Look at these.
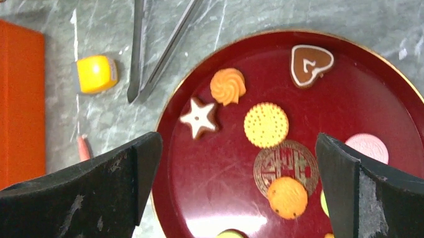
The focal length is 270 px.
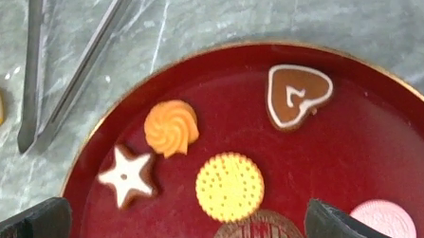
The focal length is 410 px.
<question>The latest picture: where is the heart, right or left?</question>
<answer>Right.</answer>
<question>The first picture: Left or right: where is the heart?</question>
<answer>Right.</answer>
